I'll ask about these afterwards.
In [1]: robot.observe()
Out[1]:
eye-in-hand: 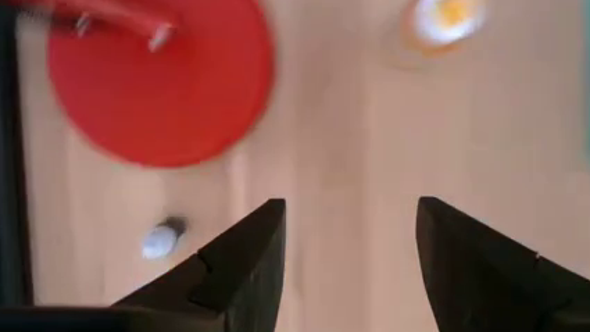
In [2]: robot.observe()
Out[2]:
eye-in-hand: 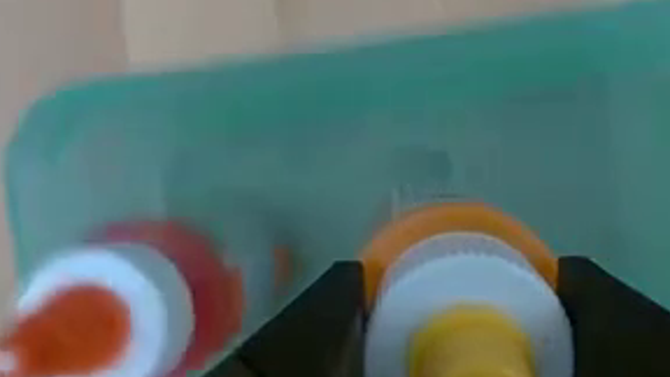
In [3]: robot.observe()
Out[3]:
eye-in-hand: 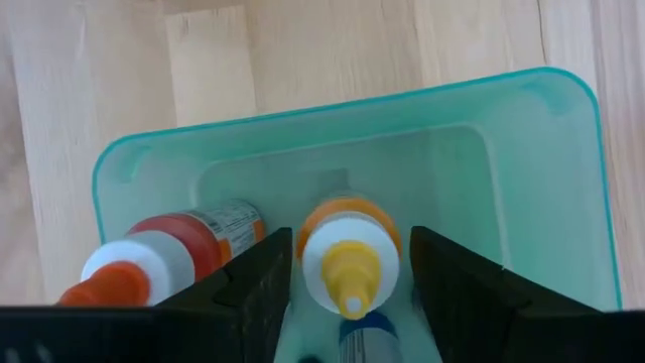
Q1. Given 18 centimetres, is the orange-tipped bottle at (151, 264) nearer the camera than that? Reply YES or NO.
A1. YES.

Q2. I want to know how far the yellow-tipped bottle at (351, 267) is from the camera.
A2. 7.7 centimetres.

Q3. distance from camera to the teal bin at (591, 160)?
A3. 17.0 centimetres.

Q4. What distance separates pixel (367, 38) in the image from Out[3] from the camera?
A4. 17.4 centimetres.

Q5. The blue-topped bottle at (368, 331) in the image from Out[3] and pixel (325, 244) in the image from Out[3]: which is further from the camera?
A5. The blue-topped bottle at (368, 331) in the image from Out[3].

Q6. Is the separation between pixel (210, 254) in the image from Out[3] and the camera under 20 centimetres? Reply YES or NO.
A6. YES.

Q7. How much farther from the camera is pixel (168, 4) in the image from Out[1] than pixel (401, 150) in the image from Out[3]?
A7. 10.1 centimetres.

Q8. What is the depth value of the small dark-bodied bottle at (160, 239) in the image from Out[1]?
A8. 30.5 centimetres.

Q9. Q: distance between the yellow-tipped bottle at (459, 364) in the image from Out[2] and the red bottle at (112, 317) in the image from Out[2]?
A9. 6.7 centimetres.

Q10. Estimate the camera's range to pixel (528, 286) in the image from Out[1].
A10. 6.2 centimetres.

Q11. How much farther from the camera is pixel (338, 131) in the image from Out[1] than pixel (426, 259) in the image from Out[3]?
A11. 21.1 centimetres.

